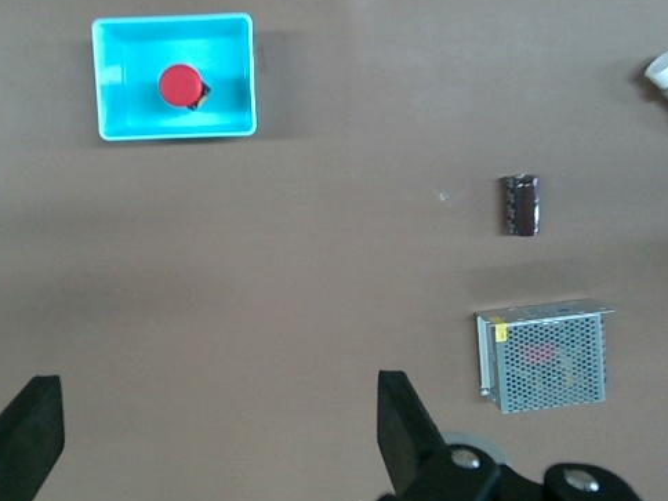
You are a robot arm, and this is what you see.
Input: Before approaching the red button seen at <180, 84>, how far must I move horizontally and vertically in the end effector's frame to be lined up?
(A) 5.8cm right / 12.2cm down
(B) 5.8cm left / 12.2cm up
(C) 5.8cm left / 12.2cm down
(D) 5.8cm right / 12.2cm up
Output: (B)
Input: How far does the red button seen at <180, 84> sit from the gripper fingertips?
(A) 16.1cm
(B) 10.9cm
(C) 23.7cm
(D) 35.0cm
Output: (D)
